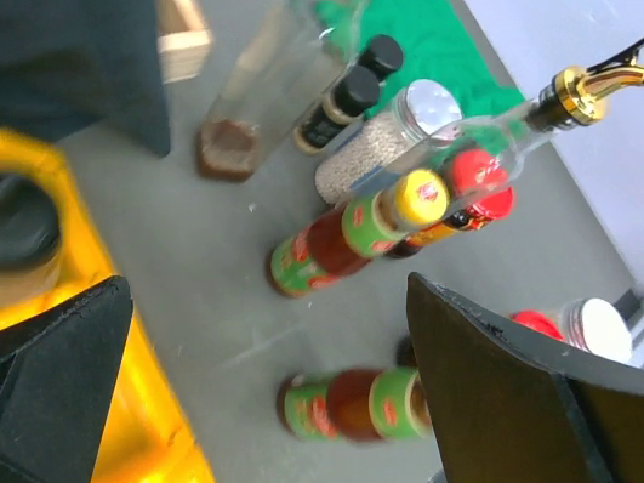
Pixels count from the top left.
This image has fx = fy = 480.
Which way, and how far, should the hand shift sideways to be centered on the black-capped jar located at (3, 217) (centimeters)?

left: 14.2 centimeters

What advance is still needed to bring the fingertips level with the black-capped jar located at (3, 217) (centimeters)?

8.3 centimeters

